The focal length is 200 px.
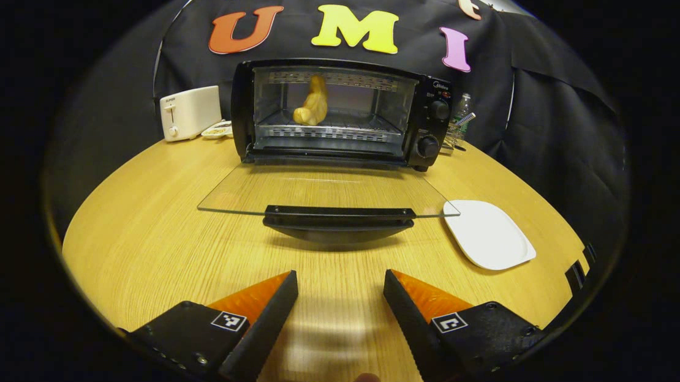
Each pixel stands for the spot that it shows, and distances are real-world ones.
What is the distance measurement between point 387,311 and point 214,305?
0.417 ft

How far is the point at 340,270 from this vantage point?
161 mm

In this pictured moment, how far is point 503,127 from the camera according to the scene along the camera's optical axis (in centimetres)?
73.4

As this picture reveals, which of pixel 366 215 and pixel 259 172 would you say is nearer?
pixel 366 215

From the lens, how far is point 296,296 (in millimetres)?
130

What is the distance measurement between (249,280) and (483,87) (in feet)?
3.719

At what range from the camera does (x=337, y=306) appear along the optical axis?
12.9 centimetres

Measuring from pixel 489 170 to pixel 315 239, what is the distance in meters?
0.505

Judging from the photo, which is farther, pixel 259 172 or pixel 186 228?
pixel 259 172

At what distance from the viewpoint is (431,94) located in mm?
244

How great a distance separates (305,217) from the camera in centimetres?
16.1

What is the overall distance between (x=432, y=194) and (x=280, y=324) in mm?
275

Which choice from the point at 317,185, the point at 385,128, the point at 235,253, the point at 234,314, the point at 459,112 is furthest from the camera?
the point at 459,112

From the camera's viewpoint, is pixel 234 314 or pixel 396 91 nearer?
pixel 234 314

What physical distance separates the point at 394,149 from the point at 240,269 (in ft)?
1.008

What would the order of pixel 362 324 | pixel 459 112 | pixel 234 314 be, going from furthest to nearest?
pixel 459 112 > pixel 362 324 > pixel 234 314

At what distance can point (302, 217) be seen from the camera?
0.160 meters

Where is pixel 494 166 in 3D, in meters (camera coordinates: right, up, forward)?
(0.463, 0.088, 0.452)

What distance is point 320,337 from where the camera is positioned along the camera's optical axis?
4.06 inches

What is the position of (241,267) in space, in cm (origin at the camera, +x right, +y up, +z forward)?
(-9.1, -7.9, 15.1)

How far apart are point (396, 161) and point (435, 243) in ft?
0.578

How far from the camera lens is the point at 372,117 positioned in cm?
45.9

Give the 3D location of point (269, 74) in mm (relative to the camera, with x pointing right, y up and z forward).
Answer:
(-127, 235, 275)
